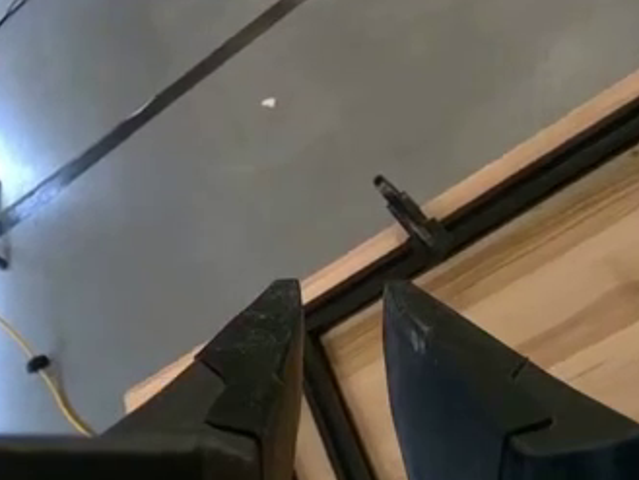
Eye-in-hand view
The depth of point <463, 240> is 17.3 inches.
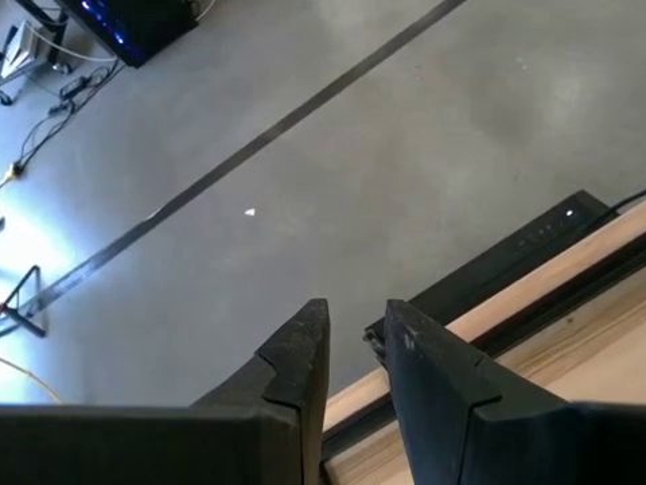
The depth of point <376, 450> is 15.1 inches.
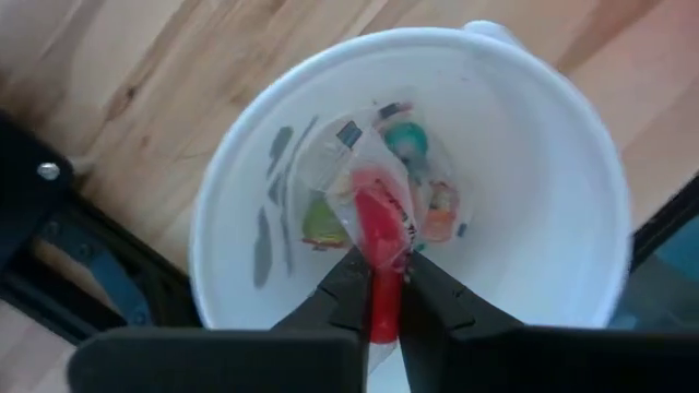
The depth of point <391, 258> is 3.6 inches.
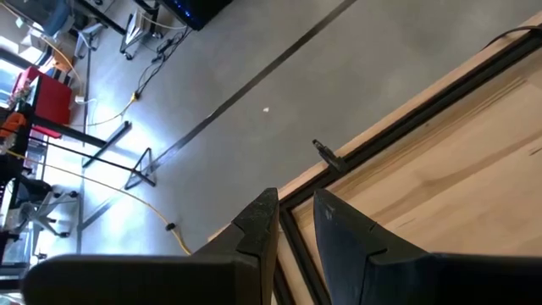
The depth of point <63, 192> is 120.3 inches.
